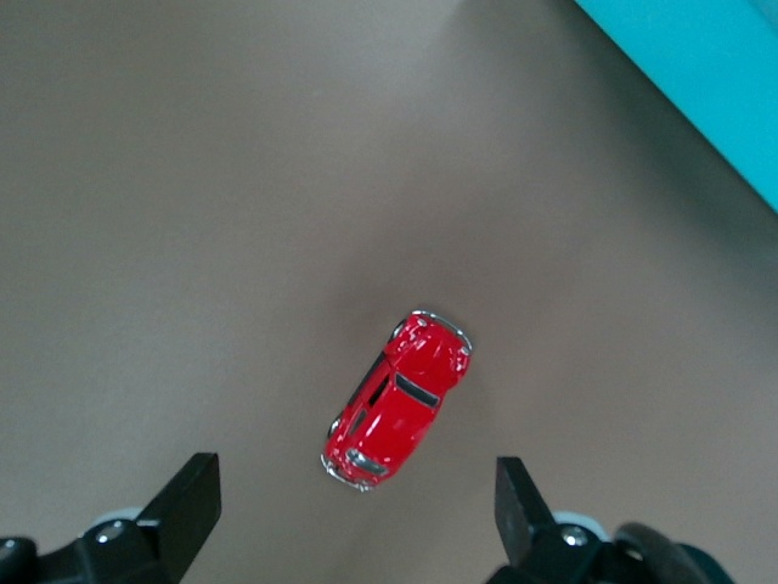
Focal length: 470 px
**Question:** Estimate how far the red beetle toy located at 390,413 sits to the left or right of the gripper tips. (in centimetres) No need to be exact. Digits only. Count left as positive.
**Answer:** -1

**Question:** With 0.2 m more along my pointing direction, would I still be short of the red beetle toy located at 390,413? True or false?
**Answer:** false

